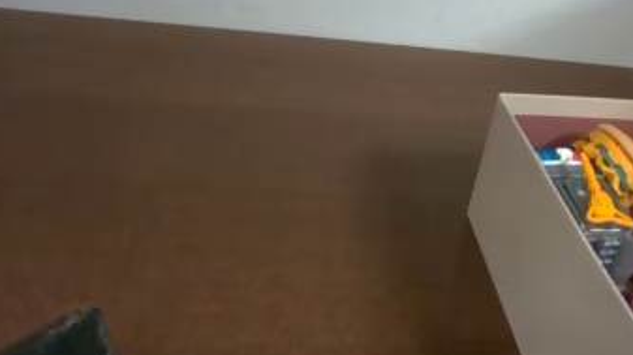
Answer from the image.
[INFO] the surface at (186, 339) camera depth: 0.310 m.
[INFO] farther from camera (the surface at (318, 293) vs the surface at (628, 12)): The surface at (628, 12).
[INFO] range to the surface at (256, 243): 0.367 m.
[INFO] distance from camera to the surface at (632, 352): 0.210 m.
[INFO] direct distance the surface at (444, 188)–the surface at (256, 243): 0.138 m.
